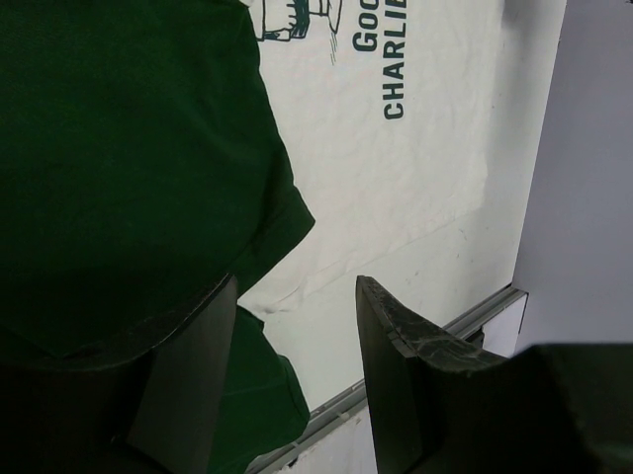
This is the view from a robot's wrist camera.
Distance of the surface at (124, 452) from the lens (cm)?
6.7 cm

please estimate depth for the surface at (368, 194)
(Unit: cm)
35.8 cm

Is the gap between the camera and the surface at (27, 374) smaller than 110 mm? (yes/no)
yes

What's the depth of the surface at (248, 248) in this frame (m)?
0.270 m

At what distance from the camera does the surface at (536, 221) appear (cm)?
72.4 cm

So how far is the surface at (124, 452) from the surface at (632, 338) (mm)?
847 mm

